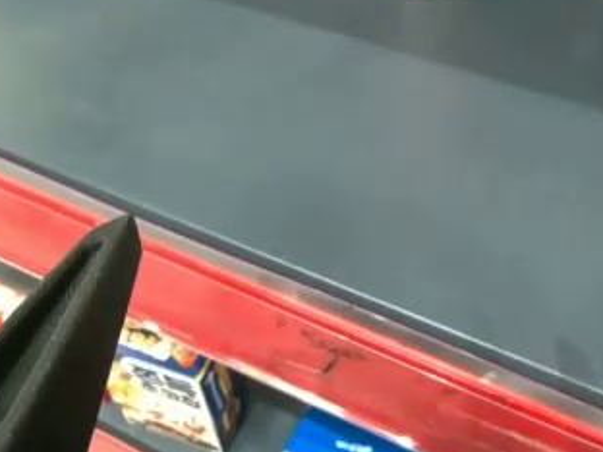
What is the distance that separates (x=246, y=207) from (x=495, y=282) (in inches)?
4.38

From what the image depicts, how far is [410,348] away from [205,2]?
0.783ft

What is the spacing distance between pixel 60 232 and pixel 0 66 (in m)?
0.103

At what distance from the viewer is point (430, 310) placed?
0.250 meters

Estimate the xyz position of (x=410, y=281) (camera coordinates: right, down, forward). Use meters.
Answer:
(0.045, 0.023, 0.258)

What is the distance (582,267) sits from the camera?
0.262 m

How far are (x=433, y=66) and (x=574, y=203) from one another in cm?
10.9

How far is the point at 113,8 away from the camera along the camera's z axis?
14.60 inches

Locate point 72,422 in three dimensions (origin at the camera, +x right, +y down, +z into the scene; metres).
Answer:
(-0.034, 0.029, 0.094)

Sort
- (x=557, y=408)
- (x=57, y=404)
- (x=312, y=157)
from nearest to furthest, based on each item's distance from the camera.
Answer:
(x=57, y=404) < (x=557, y=408) < (x=312, y=157)

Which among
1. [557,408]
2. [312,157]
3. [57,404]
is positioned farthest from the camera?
[312,157]

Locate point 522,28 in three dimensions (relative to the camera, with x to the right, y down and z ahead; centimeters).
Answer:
(12.8, -11.5, 36.4)

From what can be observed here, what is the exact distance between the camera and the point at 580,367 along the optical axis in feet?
0.766

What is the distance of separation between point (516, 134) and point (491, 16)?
98 millimetres

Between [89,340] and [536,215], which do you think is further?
[536,215]

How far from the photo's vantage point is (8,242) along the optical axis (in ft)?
1.058

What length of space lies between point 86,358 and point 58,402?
0.011 m

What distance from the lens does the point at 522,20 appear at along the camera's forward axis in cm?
36.8

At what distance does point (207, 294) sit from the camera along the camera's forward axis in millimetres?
284

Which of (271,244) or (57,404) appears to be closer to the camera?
(57,404)

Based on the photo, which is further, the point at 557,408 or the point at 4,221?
the point at 4,221

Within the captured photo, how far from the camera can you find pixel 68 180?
291 mm

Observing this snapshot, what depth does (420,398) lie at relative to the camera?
0.265 m
